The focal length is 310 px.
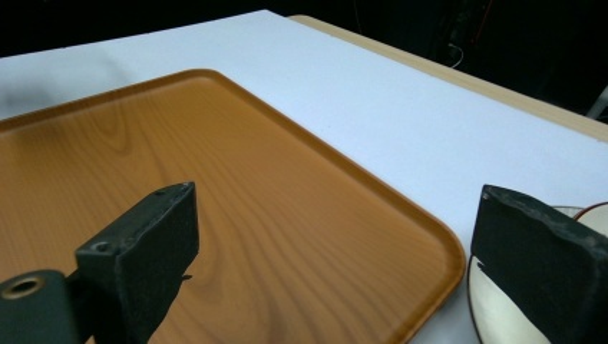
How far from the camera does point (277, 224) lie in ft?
0.75

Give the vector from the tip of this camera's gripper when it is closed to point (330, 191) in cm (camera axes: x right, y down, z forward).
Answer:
(1.3, 0.9, 14.3)

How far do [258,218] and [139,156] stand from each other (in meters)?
0.14

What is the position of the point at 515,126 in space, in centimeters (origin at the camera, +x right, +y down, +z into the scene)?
(23.2, -4.9, 33.9)

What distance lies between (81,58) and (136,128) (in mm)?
247

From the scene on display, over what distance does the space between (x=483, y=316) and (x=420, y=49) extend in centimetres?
138.7

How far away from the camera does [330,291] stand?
0.19 meters

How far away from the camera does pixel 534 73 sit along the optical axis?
1272mm

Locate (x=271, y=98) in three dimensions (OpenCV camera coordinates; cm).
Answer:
(-3.8, -8.9, 37.8)

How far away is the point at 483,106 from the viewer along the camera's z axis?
0.37 m

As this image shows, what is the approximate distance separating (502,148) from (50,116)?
470 mm

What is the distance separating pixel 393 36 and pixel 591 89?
86.5cm

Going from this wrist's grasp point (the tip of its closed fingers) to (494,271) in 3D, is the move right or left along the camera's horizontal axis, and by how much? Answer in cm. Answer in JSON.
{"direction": "right", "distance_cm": 4.3}

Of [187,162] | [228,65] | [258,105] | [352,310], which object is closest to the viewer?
[352,310]

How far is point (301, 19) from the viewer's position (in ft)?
2.18

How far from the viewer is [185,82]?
0.40 meters

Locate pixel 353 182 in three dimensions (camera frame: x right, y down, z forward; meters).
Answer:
(0.042, 0.009, 0.263)

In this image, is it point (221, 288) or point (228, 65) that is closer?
point (221, 288)

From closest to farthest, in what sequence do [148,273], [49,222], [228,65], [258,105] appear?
[148,273] < [49,222] < [258,105] < [228,65]

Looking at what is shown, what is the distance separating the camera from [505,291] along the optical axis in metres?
0.08

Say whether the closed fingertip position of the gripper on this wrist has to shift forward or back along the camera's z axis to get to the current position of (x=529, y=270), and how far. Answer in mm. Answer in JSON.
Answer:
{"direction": "back", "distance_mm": 40}

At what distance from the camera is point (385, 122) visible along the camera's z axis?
342 millimetres

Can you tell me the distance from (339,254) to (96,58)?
18.71 inches

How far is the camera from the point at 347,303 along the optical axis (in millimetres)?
185

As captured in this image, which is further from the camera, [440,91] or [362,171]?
[440,91]

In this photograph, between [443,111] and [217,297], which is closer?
[217,297]

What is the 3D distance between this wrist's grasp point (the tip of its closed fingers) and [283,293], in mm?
104
